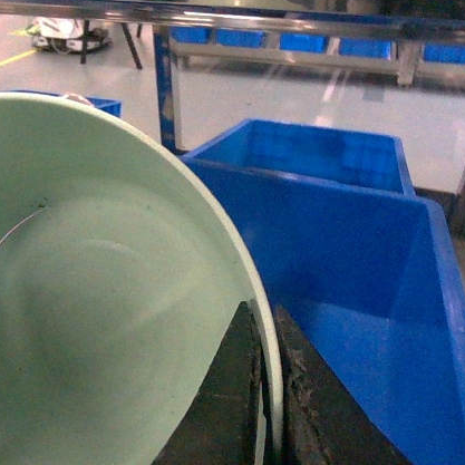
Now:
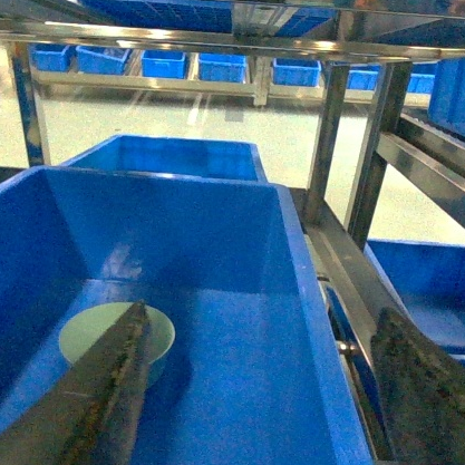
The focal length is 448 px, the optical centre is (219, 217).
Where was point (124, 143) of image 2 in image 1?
[255, 128]
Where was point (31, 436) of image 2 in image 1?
on the gripper
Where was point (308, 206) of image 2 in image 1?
[455, 214]
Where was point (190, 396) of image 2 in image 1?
hidden
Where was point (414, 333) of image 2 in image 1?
on the gripper
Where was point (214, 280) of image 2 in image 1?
[338, 295]
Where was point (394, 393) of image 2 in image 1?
on the gripper
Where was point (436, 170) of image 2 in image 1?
out of view
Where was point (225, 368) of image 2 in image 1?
hidden
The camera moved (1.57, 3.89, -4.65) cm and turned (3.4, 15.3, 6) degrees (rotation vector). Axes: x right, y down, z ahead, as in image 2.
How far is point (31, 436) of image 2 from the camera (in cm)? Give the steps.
Match in image 1: it moves with the camera, so can't triangulate
Depth by eye ~ 6.3 cm
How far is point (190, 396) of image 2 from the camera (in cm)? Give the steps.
Match in image 1: hidden, so can't triangulate
Depth by eye ~ 45.9 cm
